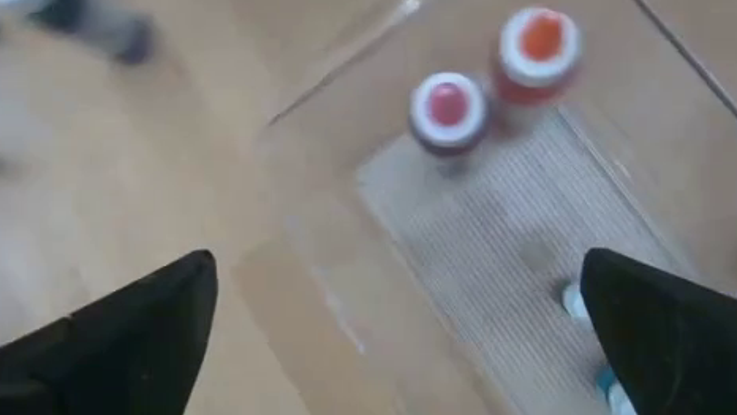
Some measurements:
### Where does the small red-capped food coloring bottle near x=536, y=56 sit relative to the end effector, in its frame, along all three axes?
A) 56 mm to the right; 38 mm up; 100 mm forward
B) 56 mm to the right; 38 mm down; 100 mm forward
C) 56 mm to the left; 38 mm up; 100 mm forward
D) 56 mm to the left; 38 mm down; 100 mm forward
A) 56 mm to the right; 38 mm up; 100 mm forward

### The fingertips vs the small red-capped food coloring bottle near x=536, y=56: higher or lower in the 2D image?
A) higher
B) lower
B) lower

